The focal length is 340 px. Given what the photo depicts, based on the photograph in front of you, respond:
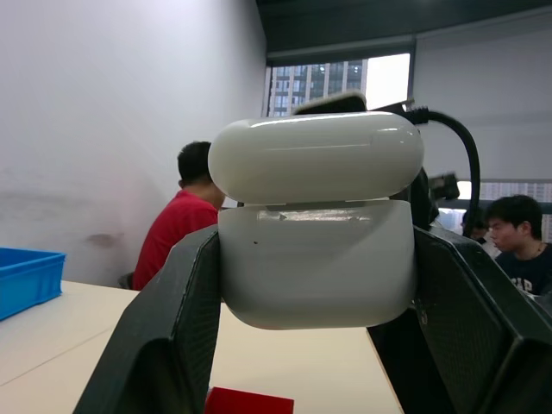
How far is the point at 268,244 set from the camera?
3.43 inches

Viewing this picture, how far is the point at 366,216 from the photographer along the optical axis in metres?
0.087

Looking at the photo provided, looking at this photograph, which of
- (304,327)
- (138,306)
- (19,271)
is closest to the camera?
(138,306)

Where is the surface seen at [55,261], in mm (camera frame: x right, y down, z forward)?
(-432, 106, 675)

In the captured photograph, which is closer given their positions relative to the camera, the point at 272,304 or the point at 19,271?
the point at 272,304

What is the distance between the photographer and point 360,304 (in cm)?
8.4

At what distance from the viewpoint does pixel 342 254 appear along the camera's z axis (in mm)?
85

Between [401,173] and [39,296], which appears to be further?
[39,296]

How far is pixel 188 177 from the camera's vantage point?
1.157 m

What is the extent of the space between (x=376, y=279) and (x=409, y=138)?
3.5cm

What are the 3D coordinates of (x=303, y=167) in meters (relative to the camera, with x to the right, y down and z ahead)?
(0.007, -0.010, 0.082)

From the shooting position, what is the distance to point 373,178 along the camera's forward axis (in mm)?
83

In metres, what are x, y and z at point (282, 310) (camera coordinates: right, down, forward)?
(0.002, 0.026, 0.086)

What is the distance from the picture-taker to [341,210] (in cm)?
8.8

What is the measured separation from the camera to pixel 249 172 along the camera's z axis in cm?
8.3

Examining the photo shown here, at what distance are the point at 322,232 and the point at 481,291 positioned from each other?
3.7cm

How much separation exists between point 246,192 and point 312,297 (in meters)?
0.031

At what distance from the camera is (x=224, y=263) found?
0.297 ft

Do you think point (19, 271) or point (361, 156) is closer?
point (361, 156)

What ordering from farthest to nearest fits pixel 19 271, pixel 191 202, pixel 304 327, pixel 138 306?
pixel 191 202 → pixel 19 271 → pixel 304 327 → pixel 138 306

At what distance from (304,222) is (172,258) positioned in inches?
1.32
